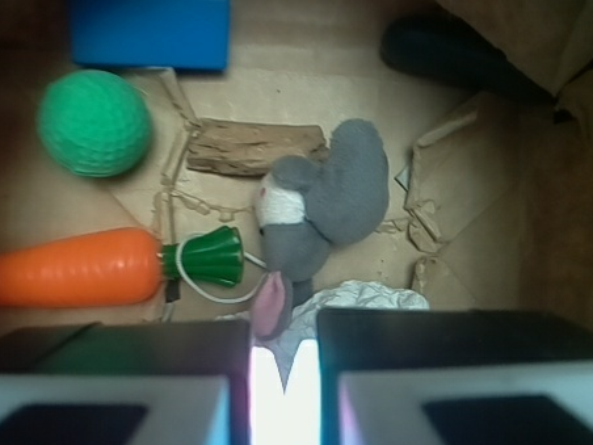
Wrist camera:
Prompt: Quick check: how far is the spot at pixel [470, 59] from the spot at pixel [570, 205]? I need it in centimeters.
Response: 7.5 cm

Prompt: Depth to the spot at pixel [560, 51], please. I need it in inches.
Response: 4.7 in

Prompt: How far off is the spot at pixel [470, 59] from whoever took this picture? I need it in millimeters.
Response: 171 mm

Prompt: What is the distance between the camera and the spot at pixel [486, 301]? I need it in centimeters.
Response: 20.1 cm

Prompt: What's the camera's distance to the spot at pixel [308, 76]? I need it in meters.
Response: 0.189 m

